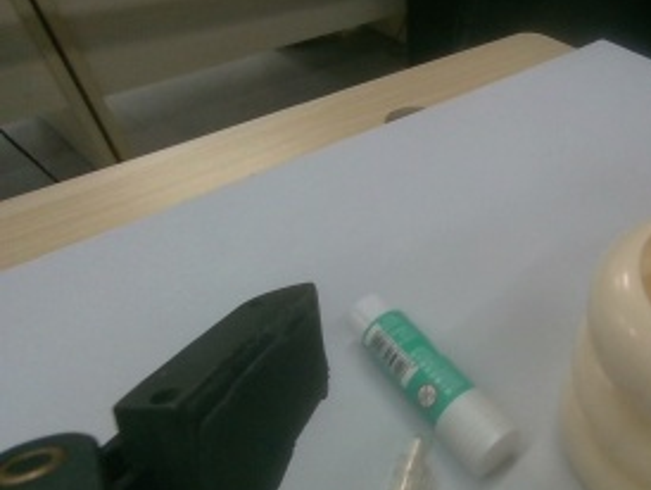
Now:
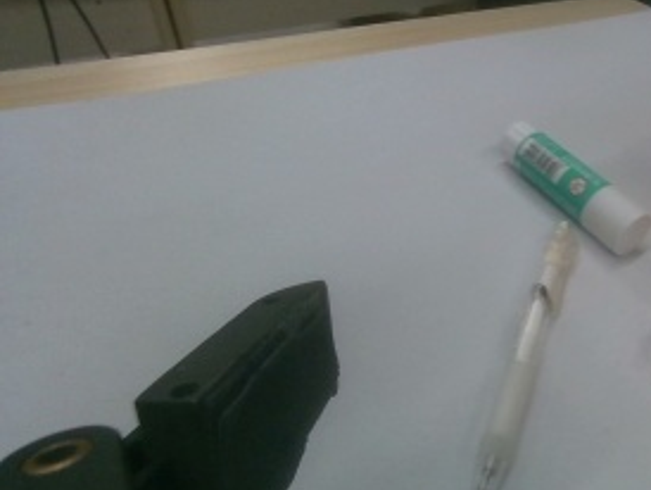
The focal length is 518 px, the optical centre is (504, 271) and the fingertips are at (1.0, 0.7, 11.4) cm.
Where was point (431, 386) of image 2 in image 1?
out of view
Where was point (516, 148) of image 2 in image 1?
[362, 336]
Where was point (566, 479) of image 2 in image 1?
out of view
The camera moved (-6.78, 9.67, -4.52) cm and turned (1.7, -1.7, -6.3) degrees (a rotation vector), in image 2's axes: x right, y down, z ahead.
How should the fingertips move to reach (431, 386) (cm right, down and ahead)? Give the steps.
In image 1: out of view, so can't triangulate
Depth by eye ≈ 19.2 cm
Right of the camera = (x - centre x) * depth / focal length = (431 - 504) * 19.2 / 518 = -2.7 cm
Down from the camera = (y - centre y) * depth / focal length = (386 - 271) * 19.2 / 518 = 4.3 cm
Offset = (right, down, depth) - fingertips = (-2.7, 4.3, 19.2) - (1.0, 0.7, 11.4) = (-3.7, 3.6, 7.8) cm
Between the fingers? no
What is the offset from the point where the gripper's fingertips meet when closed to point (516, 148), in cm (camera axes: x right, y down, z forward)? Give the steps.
In image 1: (362, 336)
Lens distortion: small
Corrected for the turn = (362, 336) rotated by (-1.7, 1.7, 6.3) degrees = (371, 336)
Shift in y = 336 - 148 = 188 px
Pixels from centre = 336 - 271 = 65 px
Depth = (focal length * move down - pixels from centre * move ahead) / shift = (518 * 9.67 - 65 * (-4.52)) / 188 = (5009.06 - (-293.8)) / 188 = 5302.86 / 188 = 28.2 cm
Right of the camera = (x - centre x) * depth / focal length = (516 - 504) * 28.2 / 518 = 0.7 cm
Down from the camera = (y - centre y) * depth / focal length = (148 - 271) * 28.2 / 518 = -6.7 cm
Offset = (right, down, depth) - fingertips = (0.7, -6.7, 28.2) - (1.0, 0.7, 11.4) = (-0.3, -7.4, 16.8) cm
Between the fingers? no
